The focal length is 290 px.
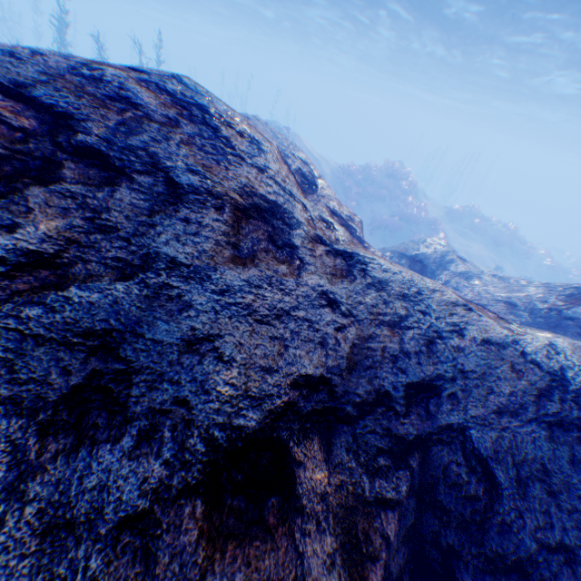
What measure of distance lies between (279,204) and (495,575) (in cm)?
361

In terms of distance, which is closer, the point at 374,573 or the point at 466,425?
the point at 374,573

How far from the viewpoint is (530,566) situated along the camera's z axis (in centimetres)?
224

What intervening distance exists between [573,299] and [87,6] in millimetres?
99804

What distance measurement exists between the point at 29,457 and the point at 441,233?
22.6 metres

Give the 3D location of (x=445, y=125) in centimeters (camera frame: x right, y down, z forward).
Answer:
(3696, -3935, 6938)

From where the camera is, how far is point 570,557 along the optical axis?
222cm

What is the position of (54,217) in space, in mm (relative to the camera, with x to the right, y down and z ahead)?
(-1442, -446, 1771)

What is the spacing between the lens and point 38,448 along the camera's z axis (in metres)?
1.44

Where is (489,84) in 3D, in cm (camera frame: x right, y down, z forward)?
(1880, -1940, 2741)

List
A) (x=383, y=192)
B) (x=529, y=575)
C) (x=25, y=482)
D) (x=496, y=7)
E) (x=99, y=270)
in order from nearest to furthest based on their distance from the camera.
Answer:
(x=25, y=482) → (x=99, y=270) → (x=529, y=575) → (x=496, y=7) → (x=383, y=192)

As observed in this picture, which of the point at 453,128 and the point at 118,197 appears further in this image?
the point at 453,128

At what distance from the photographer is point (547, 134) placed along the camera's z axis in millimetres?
41531

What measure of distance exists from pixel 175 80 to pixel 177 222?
1.86 meters

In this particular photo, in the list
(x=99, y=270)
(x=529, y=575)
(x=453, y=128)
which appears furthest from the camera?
(x=453, y=128)

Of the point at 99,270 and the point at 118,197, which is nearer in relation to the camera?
the point at 99,270

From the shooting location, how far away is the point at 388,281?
3156 mm

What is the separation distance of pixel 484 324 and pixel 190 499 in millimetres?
3233

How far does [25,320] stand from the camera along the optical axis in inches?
57.6

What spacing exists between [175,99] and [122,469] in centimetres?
296

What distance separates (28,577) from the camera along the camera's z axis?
1255 millimetres

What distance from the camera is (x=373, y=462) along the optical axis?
233 centimetres

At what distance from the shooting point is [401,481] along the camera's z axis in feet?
7.56
